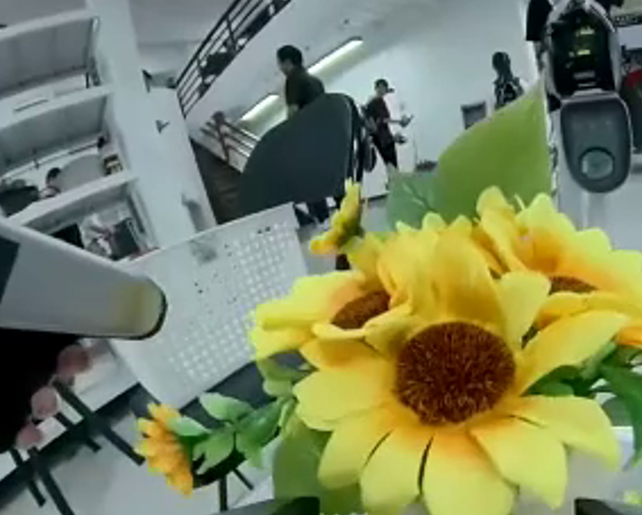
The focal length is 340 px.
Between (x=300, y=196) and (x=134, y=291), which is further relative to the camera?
(x=300, y=196)

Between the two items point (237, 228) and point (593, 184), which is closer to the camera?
point (237, 228)

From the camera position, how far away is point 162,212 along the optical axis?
1.94 meters

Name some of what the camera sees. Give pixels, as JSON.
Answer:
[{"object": "upright sunflowers", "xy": [452, 355]}]

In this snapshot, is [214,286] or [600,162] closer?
[214,286]

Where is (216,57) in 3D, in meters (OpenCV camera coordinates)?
(-1.908, -3.407, 5.961)

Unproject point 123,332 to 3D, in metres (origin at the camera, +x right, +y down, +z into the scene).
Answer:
(-0.077, 0.025, 0.132)

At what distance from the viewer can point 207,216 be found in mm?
4204

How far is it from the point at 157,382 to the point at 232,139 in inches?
248.55

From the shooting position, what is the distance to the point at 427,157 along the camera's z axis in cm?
465.4

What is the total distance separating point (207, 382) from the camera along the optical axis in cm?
50.9

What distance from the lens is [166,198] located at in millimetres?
1999

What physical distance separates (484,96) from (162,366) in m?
4.44

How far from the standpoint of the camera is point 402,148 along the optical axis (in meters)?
4.88

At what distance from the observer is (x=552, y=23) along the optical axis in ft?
3.71

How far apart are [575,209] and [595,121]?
496 mm

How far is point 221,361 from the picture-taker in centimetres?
52.5

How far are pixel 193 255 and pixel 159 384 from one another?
182 mm
